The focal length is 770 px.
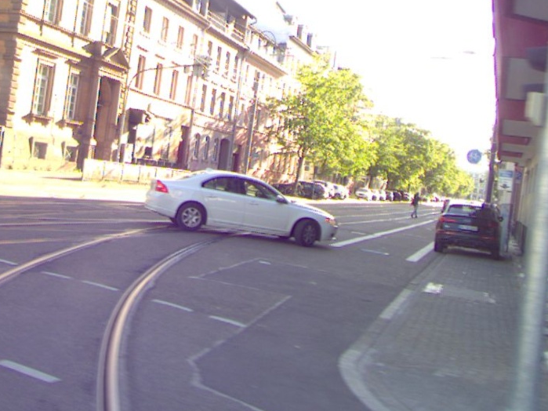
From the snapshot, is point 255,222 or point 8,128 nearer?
point 255,222

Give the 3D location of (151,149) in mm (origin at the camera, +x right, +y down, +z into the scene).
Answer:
(-7956, -3484, 49315)

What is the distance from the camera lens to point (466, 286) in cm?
1548

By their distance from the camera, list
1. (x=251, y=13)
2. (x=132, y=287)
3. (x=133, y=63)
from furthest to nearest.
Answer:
(x=251, y=13)
(x=133, y=63)
(x=132, y=287)

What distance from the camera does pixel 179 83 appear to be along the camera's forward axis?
5206 cm

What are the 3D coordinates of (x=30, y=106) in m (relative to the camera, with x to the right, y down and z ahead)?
(-11.42, -4.46, 34.90)

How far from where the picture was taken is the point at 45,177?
105ft

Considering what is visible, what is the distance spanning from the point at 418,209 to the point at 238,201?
4079cm

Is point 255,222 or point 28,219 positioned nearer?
point 28,219

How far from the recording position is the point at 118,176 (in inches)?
1529

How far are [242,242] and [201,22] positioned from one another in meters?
39.8

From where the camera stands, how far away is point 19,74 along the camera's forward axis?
110ft

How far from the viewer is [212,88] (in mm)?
58468

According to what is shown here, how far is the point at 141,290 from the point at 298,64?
6205 centimetres

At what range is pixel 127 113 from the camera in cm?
4496

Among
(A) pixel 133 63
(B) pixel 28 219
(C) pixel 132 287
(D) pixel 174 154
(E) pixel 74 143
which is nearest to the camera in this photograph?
(C) pixel 132 287

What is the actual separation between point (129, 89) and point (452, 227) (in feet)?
83.7

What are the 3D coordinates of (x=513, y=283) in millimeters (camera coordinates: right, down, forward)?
(4931, 1545, 17585)

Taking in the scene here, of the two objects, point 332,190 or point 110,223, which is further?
point 332,190

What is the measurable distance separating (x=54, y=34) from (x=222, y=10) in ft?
84.6

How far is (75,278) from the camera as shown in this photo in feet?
29.6

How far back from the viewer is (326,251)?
18.4 m

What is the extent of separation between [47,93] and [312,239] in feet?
71.5
